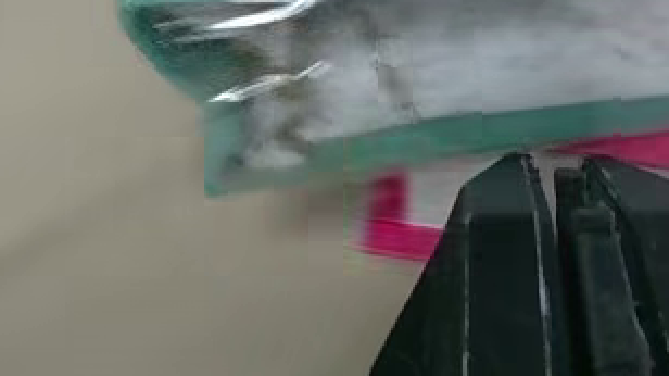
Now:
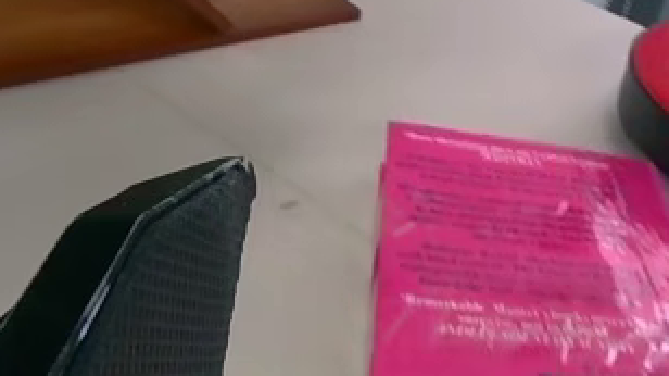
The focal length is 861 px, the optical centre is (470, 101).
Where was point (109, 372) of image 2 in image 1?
on the gripper
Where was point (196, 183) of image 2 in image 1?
on the gripper
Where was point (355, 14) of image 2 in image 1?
out of view
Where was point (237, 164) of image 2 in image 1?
on the gripper
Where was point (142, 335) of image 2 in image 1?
on the gripper
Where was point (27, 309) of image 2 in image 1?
on the gripper
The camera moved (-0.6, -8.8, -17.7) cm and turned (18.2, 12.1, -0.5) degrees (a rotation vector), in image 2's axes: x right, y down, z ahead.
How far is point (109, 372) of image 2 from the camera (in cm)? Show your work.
Match in image 1: it moves with the camera, so can't triangulate
Depth ≈ 6.6 cm
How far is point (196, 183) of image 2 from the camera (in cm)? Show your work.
Match in image 1: it moves with the camera, so can't triangulate
Depth ≈ 8.8 cm
